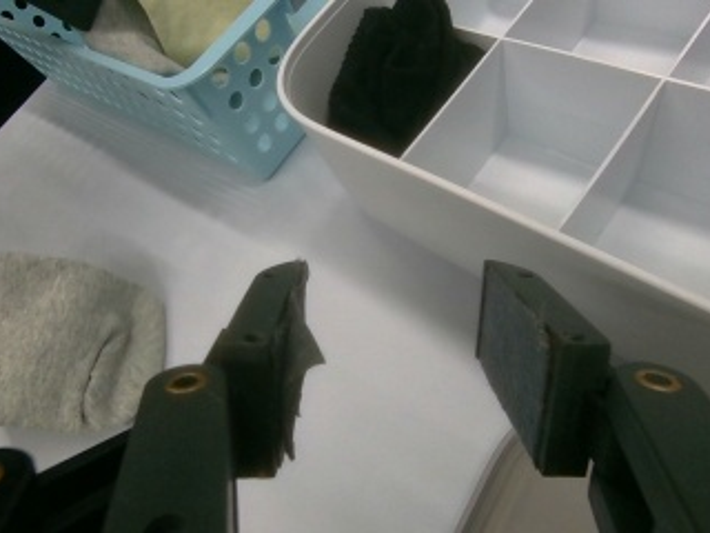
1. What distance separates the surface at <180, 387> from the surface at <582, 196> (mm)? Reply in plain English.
They're about 137 mm apart.
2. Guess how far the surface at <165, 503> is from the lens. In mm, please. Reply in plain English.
The surface at <165, 503> sits about 48 mm away.
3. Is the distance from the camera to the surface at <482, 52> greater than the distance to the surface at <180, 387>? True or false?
true
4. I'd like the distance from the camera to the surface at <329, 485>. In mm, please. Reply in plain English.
191 mm, roughly.
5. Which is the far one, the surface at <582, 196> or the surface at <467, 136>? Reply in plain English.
the surface at <467, 136>
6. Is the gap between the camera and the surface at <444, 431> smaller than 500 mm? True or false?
true
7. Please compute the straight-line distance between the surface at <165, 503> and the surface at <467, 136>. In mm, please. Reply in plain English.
Around 187 mm.
